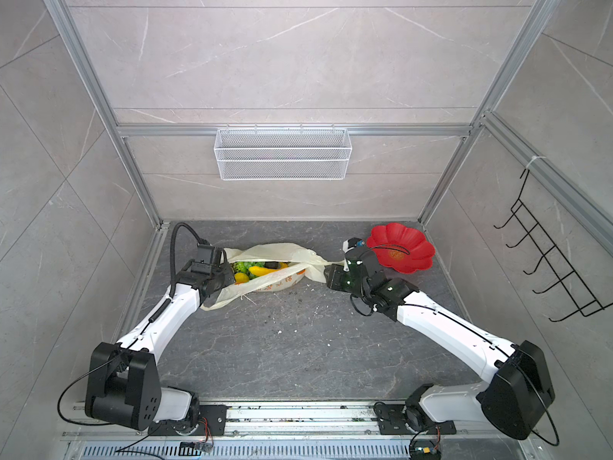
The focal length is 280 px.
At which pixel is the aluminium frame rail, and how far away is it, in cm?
(82, 58), 76.6 cm
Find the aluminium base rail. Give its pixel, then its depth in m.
(348, 431), 0.742 m
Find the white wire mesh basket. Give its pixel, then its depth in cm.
(238, 158), 95.5 cm
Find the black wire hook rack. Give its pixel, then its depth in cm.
(544, 247), 72.2 cm
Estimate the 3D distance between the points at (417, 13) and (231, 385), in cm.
111.6
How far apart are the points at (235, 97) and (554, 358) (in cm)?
111.4
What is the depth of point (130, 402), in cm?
41.5
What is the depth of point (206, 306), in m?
0.803
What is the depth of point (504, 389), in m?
0.409
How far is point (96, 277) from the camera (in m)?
0.864
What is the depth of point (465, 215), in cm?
102.2
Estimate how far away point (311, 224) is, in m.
1.216
